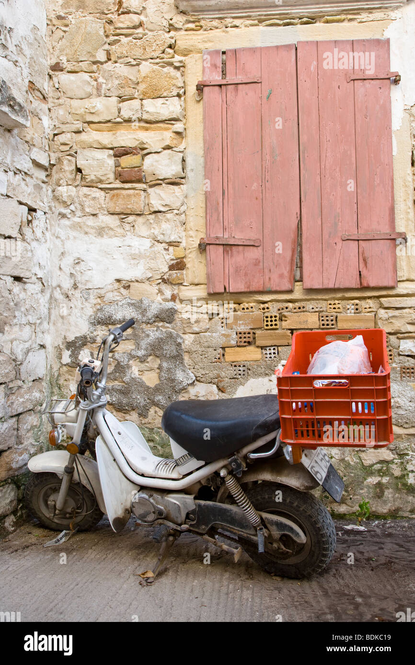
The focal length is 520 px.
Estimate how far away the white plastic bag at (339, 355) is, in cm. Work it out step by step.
Opposite edges: (307, 370), (368, 356)
Physical span ~ 30.6 cm
Span in pixels = sqrt((368 - 307)**2 + (370 - 356)**2) = 63 px
Depth = focal length * physical span / span in pixels = 520 * 30.6 / 63 = 252.6 cm
